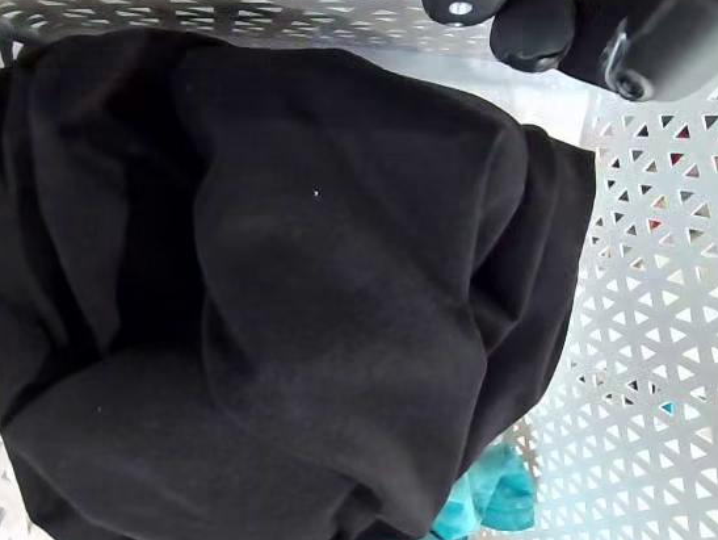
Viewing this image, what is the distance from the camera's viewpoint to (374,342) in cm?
7.9

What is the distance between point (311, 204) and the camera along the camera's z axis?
79 millimetres

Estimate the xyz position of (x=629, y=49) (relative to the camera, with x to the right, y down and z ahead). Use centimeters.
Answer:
(4.0, -3.2, 5.7)

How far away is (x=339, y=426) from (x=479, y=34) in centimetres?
12.4

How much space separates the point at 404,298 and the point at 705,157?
0.132 meters

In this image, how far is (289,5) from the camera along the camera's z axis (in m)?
0.104

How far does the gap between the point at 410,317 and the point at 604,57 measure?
0.182 ft

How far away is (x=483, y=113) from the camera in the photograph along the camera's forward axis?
81 mm

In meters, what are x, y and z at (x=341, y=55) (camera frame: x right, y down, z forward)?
(-0.004, -0.046, 0.085)

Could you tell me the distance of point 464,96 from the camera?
87 millimetres

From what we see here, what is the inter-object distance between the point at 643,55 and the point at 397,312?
57 mm

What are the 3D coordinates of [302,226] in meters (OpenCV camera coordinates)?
(-0.011, -0.009, 0.078)

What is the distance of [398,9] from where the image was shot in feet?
0.346

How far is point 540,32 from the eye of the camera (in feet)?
0.218

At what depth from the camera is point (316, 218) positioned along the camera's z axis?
79mm

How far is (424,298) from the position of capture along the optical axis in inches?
3.18
